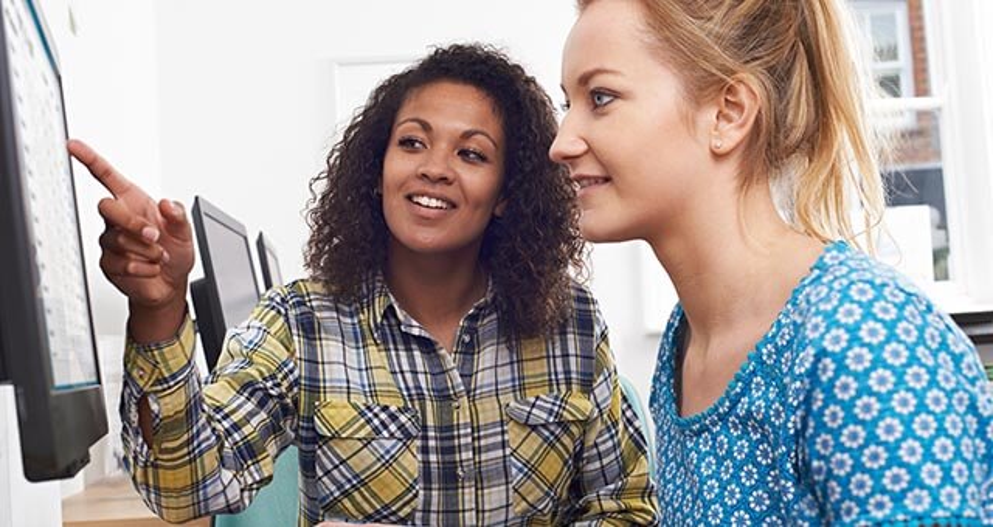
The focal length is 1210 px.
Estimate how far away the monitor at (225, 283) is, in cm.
171.0
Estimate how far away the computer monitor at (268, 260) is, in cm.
255.9
